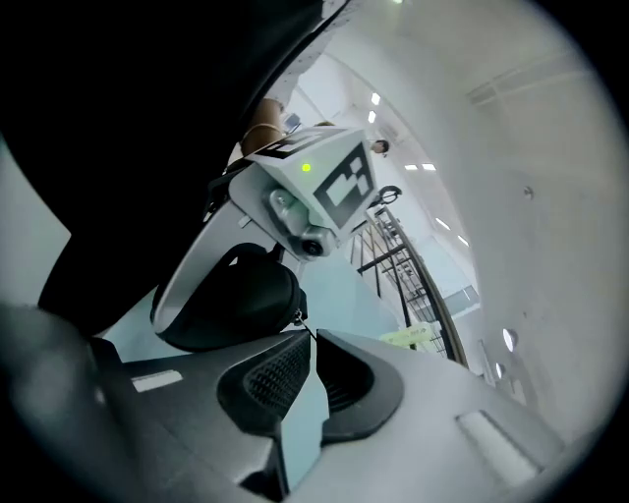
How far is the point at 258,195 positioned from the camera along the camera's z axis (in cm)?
10.6

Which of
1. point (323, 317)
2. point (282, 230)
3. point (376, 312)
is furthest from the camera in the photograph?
point (376, 312)

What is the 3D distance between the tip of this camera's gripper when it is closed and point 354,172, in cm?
12.9

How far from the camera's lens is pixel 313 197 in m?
0.105

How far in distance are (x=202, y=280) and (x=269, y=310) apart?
0.186 feet

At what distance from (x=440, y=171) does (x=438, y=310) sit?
283.5 cm

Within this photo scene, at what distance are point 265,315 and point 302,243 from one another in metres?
0.067

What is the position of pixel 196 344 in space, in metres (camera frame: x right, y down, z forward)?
(-0.097, 0.073, 0.093)

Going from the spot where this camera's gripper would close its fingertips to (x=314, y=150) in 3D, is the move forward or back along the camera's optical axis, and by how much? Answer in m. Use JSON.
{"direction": "back", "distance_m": 0.020}

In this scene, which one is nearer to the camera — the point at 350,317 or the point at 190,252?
the point at 190,252

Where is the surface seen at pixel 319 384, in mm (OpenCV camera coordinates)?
(12, 265, 249)

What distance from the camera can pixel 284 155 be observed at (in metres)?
0.090

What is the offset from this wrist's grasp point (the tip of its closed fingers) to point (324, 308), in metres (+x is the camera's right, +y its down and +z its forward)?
(0.036, 0.091, 0.283)

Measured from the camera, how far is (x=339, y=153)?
0.098 m

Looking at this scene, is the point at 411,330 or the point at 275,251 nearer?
the point at 275,251

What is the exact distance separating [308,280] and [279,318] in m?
0.302

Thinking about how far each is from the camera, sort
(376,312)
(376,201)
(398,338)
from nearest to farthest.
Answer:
(398,338) < (376,312) < (376,201)

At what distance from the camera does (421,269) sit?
0.971 meters

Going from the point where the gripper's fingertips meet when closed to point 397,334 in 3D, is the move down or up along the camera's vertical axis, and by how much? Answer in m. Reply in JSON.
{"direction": "down", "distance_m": 0.223}

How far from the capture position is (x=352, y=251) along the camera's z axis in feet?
7.525

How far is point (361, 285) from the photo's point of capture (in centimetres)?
62.2

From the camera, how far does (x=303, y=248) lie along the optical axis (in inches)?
5.23

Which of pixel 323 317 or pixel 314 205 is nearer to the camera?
pixel 314 205

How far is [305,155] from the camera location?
85 millimetres

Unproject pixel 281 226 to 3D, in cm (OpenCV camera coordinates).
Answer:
(-2.7, -2.4, 12.1)

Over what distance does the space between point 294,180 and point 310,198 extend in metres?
0.018
